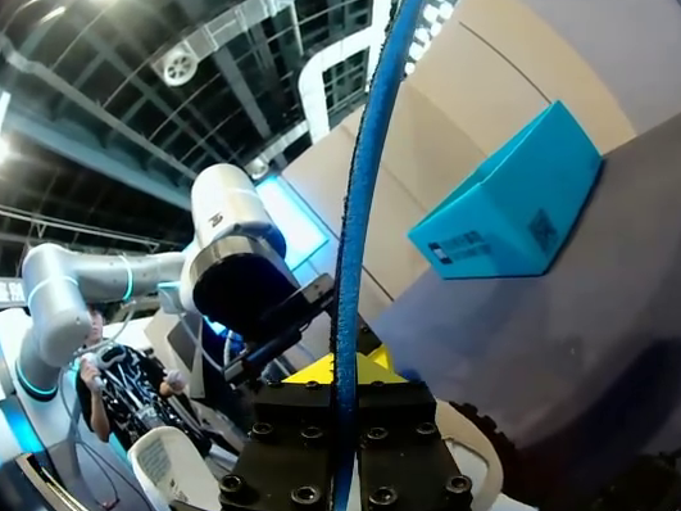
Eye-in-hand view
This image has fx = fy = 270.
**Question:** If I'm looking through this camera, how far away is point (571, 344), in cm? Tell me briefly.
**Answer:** Looking through the camera, point (571, 344) is about 15.2 cm away.

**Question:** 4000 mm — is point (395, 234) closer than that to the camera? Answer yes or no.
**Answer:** Yes.

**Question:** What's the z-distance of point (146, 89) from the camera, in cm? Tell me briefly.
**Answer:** The depth of point (146, 89) is 290.5 cm.

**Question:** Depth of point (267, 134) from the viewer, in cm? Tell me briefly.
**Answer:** The camera is separated from point (267, 134) by 565.4 cm.

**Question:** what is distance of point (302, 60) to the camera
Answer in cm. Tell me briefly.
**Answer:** The camera is separated from point (302, 60) by 400.9 cm.

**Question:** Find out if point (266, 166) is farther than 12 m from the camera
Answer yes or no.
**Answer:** No.

